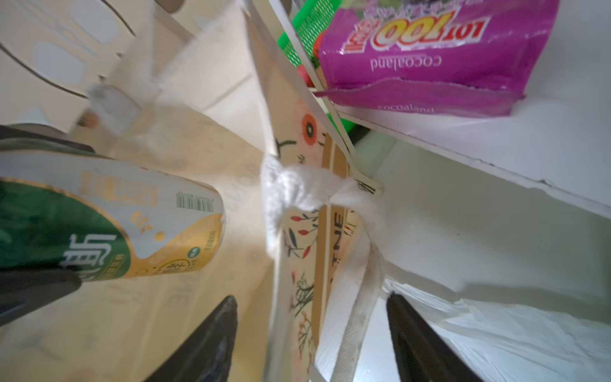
How much distance separates the camera from the green-gold drink can at (109, 228)? Use meters. Number only.
0.111
how far away is the point at (346, 286) from the camera in this shot
Use meters. Number only.
0.311
Of the point at (542, 40) and the point at (59, 95), which one is farther from the camera?
point at (59, 95)
What is the depth value of the point at (435, 25)? Use meters. Number only.
0.125
